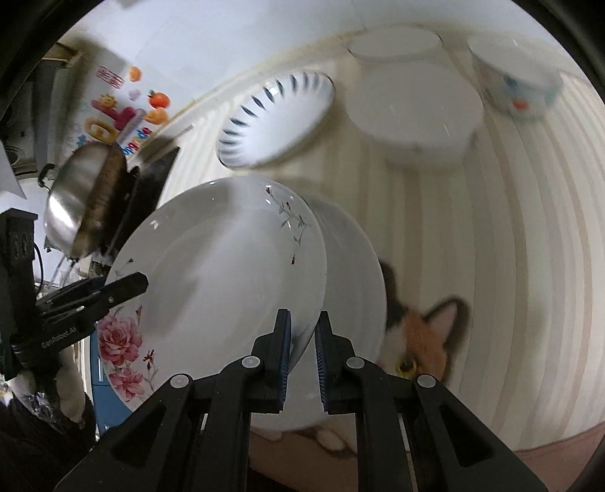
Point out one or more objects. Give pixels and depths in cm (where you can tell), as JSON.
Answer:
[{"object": "plate", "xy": [219, 273], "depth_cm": 16.7}, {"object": "small patterned bowl", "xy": [514, 87]}, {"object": "steel wok", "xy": [76, 204]}]

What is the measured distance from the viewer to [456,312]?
13.5 cm

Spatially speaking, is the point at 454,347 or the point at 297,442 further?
the point at 297,442

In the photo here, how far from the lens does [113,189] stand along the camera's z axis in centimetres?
34.1

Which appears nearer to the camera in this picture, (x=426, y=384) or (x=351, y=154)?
(x=426, y=384)

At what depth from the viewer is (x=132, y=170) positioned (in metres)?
0.41

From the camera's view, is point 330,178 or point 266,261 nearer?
point 266,261

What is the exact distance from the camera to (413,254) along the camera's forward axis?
16.2 centimetres

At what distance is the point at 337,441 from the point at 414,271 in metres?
0.15

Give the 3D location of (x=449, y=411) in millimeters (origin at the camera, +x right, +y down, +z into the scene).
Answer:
(44, 46, 48)

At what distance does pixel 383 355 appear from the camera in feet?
0.50

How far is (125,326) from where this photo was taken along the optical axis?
159 millimetres

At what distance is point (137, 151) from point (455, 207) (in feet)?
2.64

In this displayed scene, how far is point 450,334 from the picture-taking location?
0.13 meters

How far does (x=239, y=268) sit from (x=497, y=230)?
7.72 inches

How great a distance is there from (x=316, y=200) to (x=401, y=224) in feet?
0.24

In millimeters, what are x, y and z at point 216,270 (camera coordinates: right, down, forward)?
(-64, 10, 168)

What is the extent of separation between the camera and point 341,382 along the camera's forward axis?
69 millimetres
